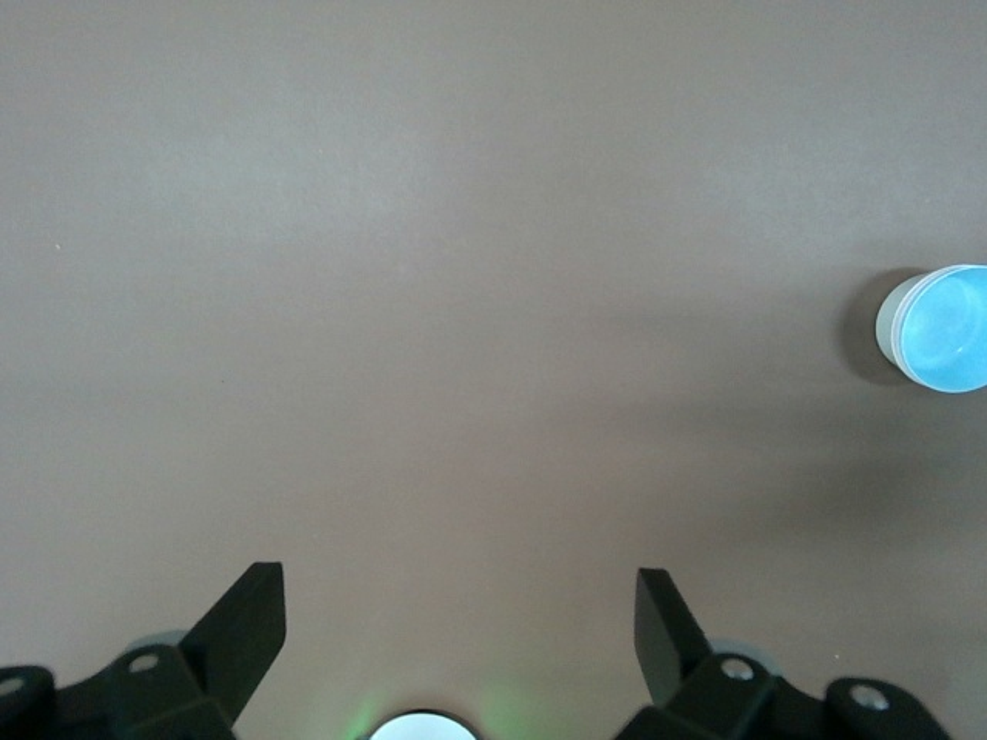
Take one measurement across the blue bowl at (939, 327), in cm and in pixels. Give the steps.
Real span ≈ 10.8 cm
Edges: (929, 273), (929, 389)
Span in pixels = 389 − 273 = 116 px
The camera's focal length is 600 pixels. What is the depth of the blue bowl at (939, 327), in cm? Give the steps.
Depth = focal length × real span ÷ span in pixels = 600 × 10.8 ÷ 116 = 55.9 cm
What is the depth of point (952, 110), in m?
0.565
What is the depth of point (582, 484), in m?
0.643
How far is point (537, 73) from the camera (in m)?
0.561
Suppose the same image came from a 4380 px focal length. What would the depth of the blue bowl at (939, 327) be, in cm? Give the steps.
Depth = focal length × real span ÷ span in pixels = 4380 × 10.8 ÷ 116 = 407.8 cm
